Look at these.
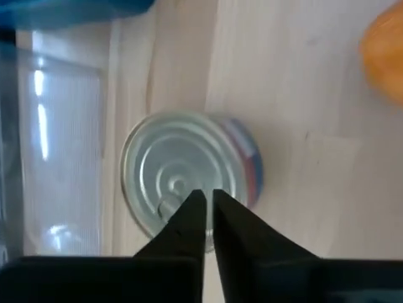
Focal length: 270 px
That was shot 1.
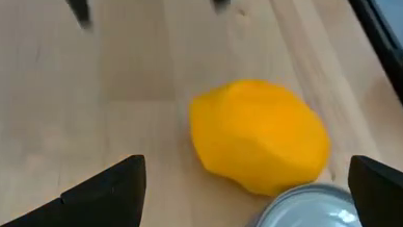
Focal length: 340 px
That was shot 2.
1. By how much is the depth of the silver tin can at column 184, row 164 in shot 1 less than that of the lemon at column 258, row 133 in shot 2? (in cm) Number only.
4
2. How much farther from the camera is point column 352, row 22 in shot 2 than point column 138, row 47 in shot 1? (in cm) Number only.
14
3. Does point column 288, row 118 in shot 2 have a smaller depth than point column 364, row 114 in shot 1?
Nope
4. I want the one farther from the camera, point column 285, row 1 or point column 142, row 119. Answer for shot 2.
point column 285, row 1
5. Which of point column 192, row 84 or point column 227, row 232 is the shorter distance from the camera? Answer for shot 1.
point column 227, row 232
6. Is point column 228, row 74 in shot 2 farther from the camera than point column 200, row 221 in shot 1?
Yep
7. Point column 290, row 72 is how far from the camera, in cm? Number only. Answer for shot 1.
15
